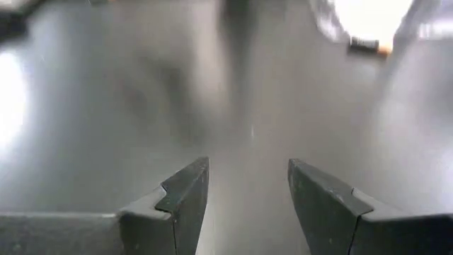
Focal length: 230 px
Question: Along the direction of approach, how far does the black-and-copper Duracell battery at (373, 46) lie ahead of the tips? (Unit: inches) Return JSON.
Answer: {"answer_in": 10.0}

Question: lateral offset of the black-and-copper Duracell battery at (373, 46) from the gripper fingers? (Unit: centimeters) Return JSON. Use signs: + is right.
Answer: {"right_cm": 19.9}

